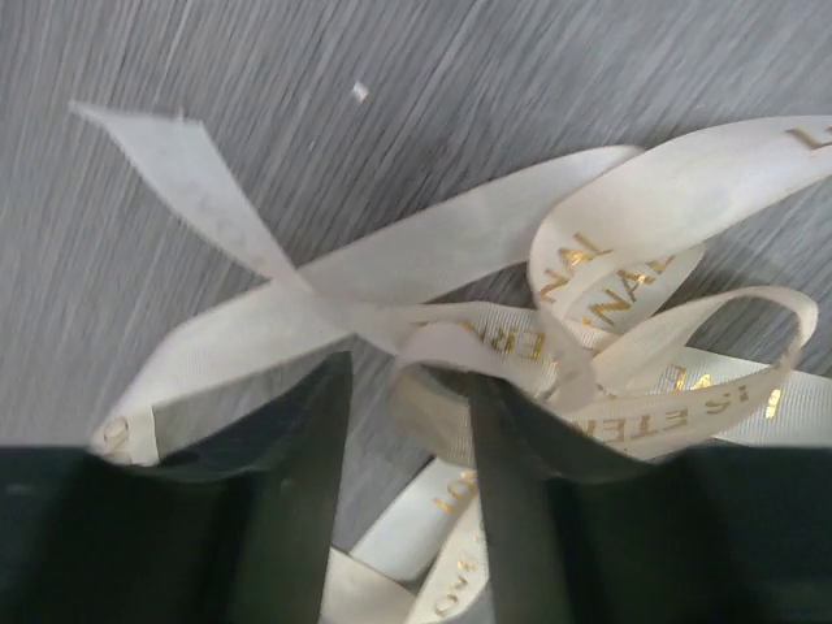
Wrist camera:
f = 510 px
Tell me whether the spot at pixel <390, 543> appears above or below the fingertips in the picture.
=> below
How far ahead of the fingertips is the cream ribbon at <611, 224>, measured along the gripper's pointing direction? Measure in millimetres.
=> 16 mm
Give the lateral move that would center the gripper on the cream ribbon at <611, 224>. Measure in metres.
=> 0.051 m to the right
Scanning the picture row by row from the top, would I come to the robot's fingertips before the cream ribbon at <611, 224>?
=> no
